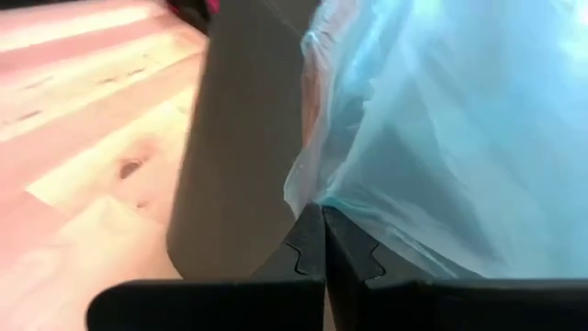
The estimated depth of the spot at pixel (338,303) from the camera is 0.078 m.
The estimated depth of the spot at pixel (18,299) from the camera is 0.199 m.
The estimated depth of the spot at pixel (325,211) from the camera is 0.097 m.
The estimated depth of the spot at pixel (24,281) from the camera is 0.206 m.
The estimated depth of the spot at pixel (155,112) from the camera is 0.355 m.
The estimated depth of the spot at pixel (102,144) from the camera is 0.295 m.
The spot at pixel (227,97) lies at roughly 0.132 m from the camera.
